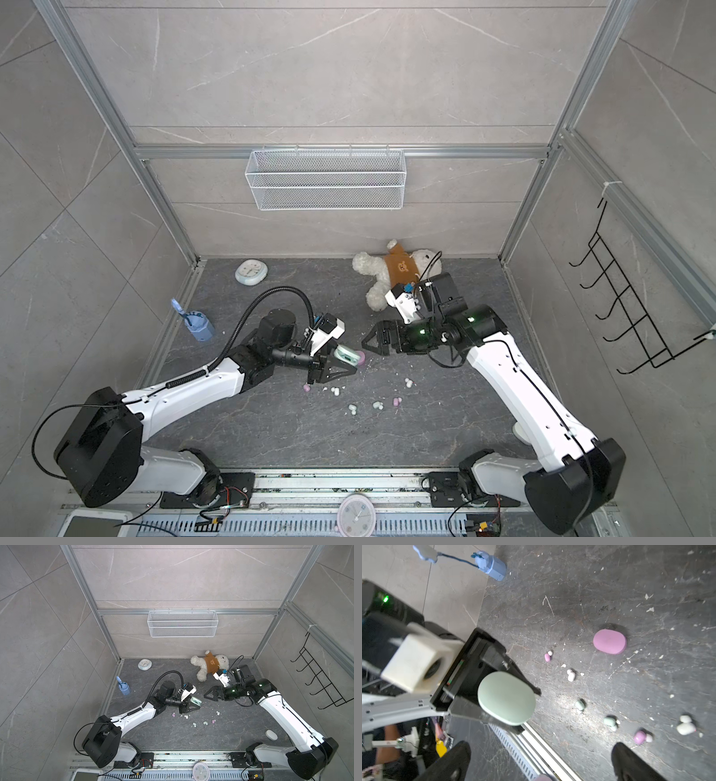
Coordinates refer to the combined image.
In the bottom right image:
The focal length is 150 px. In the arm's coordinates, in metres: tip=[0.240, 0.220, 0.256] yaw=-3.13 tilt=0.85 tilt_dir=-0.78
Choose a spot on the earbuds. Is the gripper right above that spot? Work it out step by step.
Earbuds: pixel (580, 704)
Spot straight below the gripper: (619, 702)
Error right in the picture ≈ -0.077 m
Error up in the picture ≈ -0.009 m
Picture right, in the arm's axes = (cos(yaw), sin(yaw)) = (cos(-3.13), sin(-3.13)) = (-1.000, -0.012)
Picture up, in the arm's axes = (-sin(yaw), cos(yaw)) = (0.012, -1.000)
Move = error right × picture right + error up × picture up = -0.077 × (-1.000, -0.012) + (-0.009) × (0.012, -1.000) = (0.077, 0.010) m
New position = tip + move = (0.240, 0.220) + (0.077, 0.010) = (0.317, 0.230) m
Length of the move = √(0.077² + 0.010²) = 0.078 m
Lined up (within 0.02 m)? 0.078 ≥ 0.02, so no
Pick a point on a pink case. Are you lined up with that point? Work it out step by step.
Pink case: pixel (609, 641)
Spot straight below the gripper: (619, 702)
Error right in the picture ≈ -0.007 m
Error up in the picture ≈ 0.110 m
Picture right, in the arm's axes = (cos(yaw), sin(yaw)) = (cos(-3.13), sin(-3.13)) = (-1.000, -0.012)
Picture up, in the arm's axes = (-sin(yaw), cos(yaw)) = (0.012, -1.000)
Move = error right × picture right + error up × picture up = -0.007 × (-1.000, -0.012) + 0.110 × (0.012, -1.000) = (0.008, -0.110) m
New position = tip + move = (0.240, 0.220) + (0.008, -0.110) = (0.248, 0.110) m
Length of the move = √(0.008² + (-0.110)²) = 0.110 m
Lined up (within 0.02 m)? 0.110 ≥ 0.02, so no
